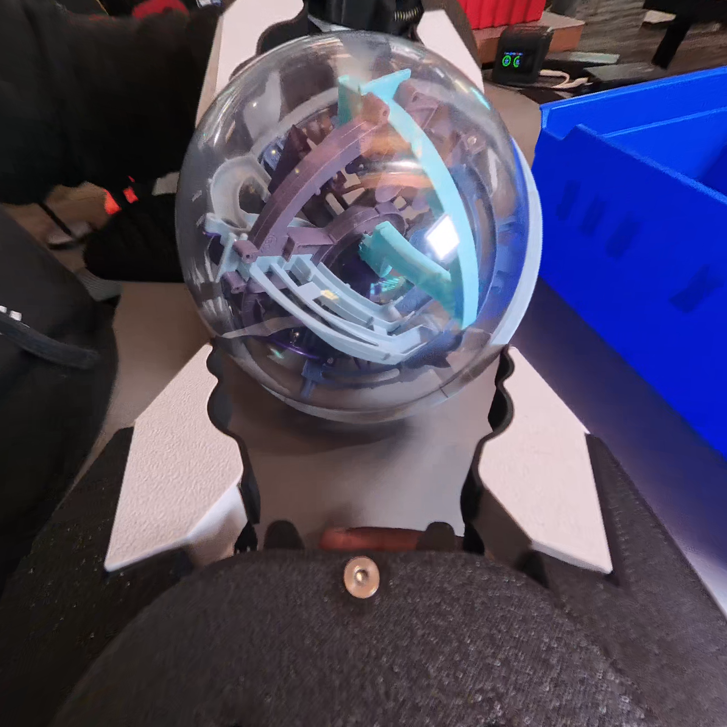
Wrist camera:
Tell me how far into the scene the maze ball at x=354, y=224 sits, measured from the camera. 100 mm
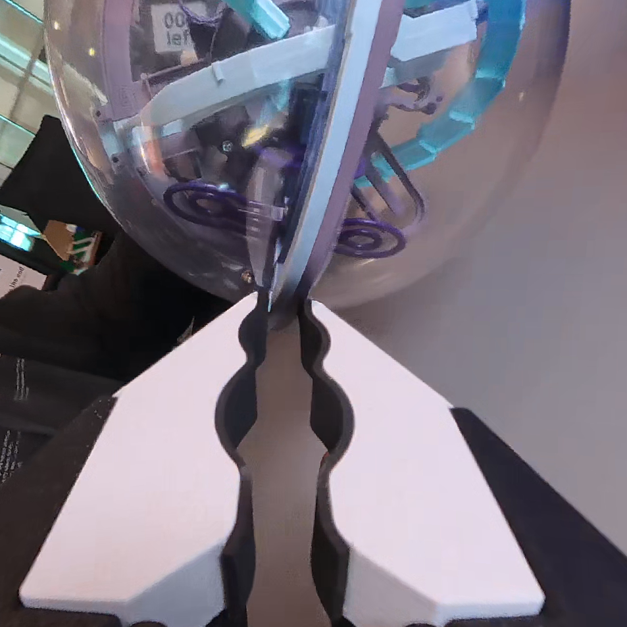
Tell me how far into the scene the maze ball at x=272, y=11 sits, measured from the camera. 111 mm
